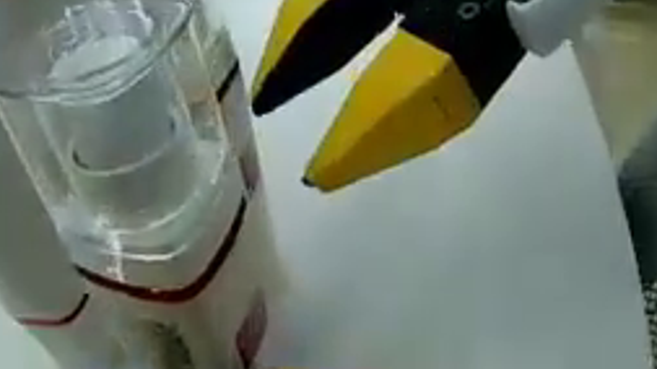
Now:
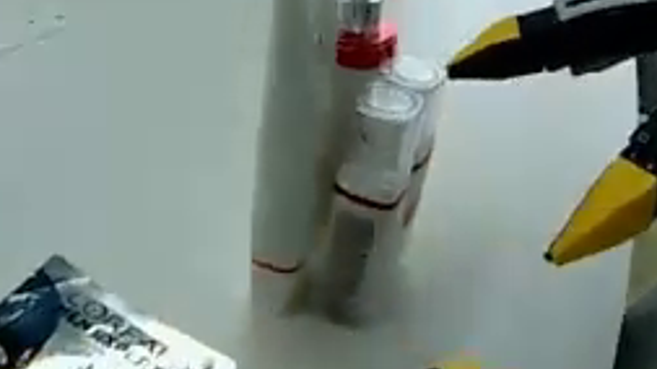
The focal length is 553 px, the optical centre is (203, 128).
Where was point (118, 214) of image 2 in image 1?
out of view
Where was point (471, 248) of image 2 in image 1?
hidden
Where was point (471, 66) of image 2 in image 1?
moved
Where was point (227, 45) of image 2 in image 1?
hidden
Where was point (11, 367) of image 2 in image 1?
out of view
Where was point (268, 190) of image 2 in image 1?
out of view
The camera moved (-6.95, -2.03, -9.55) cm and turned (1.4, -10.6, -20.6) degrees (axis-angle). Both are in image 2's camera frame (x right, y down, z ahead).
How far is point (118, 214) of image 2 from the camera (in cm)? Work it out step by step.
Same point in image 1: out of view, so can't triangulate
Depth by eye ≈ 33.5 cm
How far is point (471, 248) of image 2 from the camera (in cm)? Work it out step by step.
Same point in image 1: hidden, so can't triangulate
Depth by eye ≈ 30.4 cm
